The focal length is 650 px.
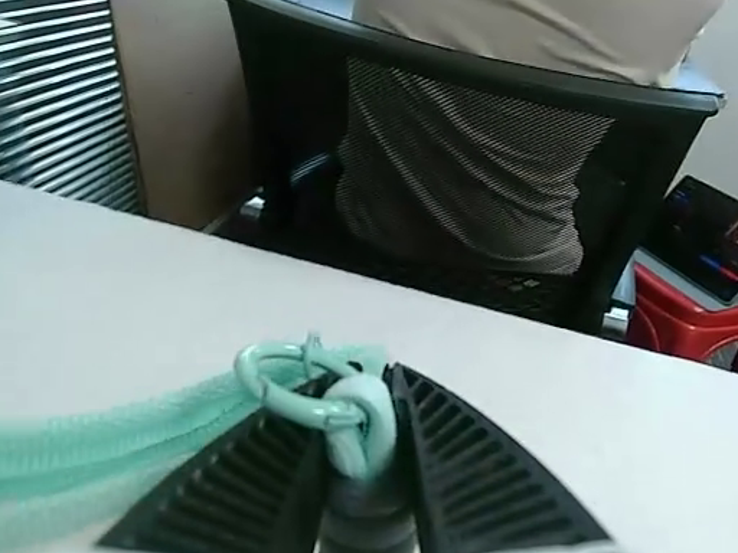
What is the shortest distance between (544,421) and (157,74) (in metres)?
0.957

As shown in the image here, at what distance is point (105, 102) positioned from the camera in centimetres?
109.8

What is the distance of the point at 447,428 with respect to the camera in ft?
0.381

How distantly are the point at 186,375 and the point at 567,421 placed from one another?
0.261 metres

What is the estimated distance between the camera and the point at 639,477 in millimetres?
426

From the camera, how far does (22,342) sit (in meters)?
0.432

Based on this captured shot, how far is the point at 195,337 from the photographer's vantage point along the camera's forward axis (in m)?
0.464

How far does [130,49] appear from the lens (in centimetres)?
107.0

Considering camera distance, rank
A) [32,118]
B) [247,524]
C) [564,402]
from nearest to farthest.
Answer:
[247,524], [564,402], [32,118]

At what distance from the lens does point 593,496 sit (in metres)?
0.406

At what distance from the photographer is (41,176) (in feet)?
3.317

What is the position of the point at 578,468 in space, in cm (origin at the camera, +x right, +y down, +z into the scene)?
(13.5, 12.3, 42.2)

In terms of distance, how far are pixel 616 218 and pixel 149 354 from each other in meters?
0.553

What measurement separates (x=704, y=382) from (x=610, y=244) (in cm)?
28.2

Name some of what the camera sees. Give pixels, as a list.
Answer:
- small mint ring (303,376)

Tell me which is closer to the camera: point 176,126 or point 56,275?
point 56,275

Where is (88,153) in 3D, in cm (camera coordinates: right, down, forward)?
(-46.5, -20.5, 109.4)

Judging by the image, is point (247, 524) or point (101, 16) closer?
point (247, 524)
